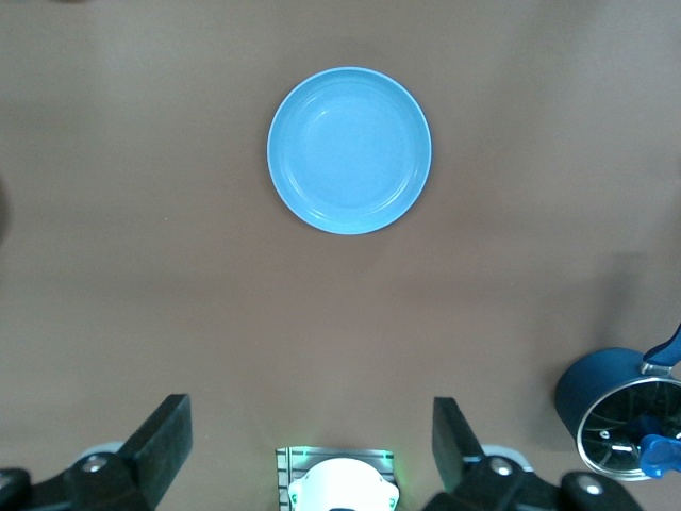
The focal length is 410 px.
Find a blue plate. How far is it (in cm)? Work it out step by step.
Position in the image: (348, 143)
Opposite edges: (349, 67), (349, 233)
Apparent span = 233 - 67 = 166 px
Real span ≈ 20.0 cm
Depth = focal length * real span / apparent span = 410 * 20.0 / 166 = 49.4 cm
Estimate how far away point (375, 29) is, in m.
0.474
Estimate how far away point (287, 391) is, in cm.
64.1
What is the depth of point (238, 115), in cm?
50.9
